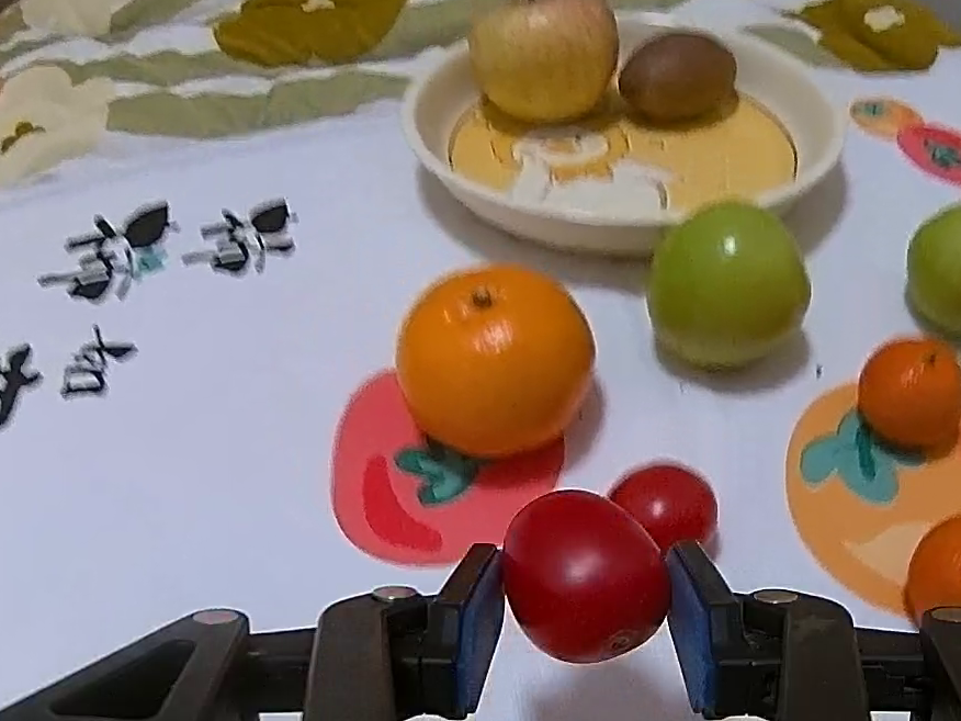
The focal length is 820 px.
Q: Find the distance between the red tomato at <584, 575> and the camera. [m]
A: 0.137
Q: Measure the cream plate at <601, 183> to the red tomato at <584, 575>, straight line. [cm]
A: 24.6
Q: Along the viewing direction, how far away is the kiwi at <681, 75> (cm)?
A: 36.8
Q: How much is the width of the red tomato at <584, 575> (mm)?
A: 28
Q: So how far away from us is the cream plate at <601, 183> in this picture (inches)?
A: 13.9
